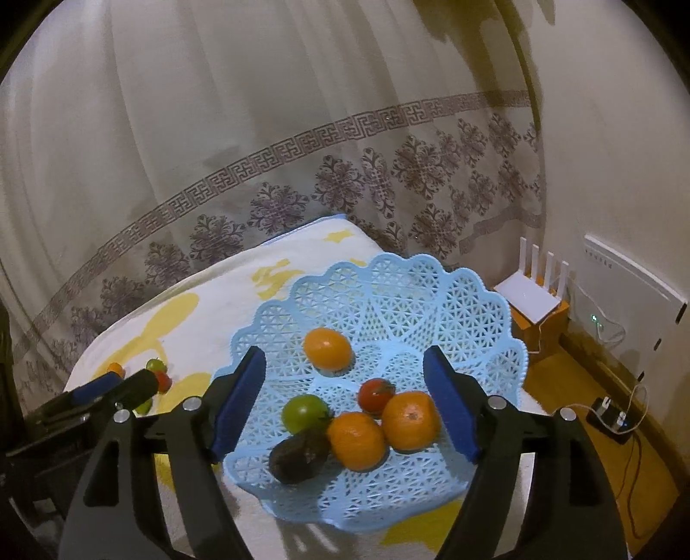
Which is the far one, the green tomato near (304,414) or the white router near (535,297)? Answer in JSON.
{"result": "white router"}
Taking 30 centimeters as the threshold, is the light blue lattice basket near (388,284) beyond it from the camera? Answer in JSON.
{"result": false}
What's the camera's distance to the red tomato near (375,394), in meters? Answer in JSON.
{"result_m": 0.164}
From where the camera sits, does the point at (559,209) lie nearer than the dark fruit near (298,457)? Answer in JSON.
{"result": false}
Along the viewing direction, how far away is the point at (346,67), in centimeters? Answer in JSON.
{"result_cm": 38.2}
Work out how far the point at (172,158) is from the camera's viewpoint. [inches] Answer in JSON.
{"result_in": 17.1}
